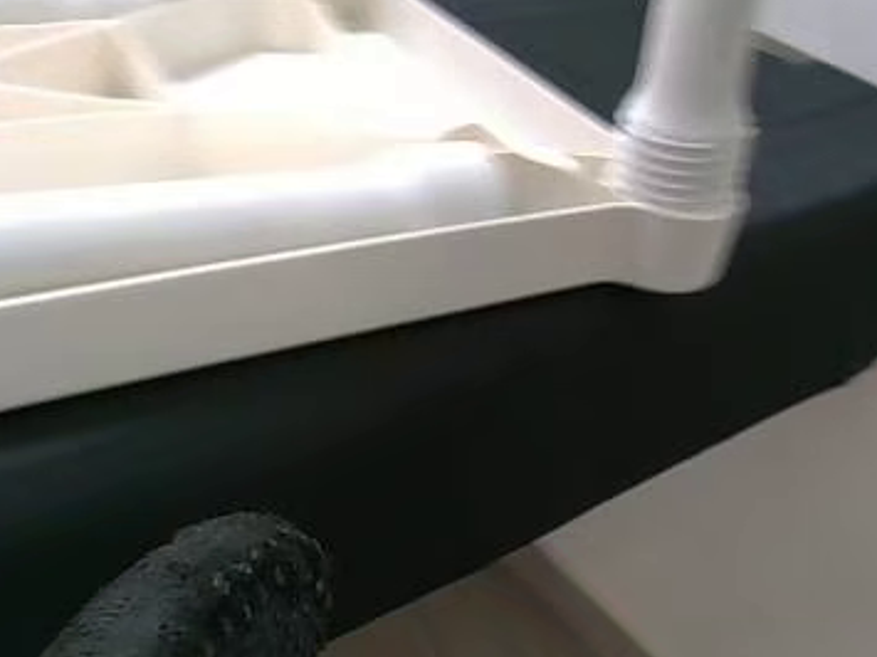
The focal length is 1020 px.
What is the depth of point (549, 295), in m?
0.386
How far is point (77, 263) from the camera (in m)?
0.283
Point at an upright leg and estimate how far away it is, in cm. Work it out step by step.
Location: (700, 40)
Opposite edges: (647, 29), (755, 42)
Apparent size = √((755 - 647)² + (42 - 29)²) = 109 px
Physical size ≈ 4.1 cm
Depth = focal length · physical size / apparent size = 1020 · 4.1 / 109 = 38.4 cm
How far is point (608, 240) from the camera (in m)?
0.390
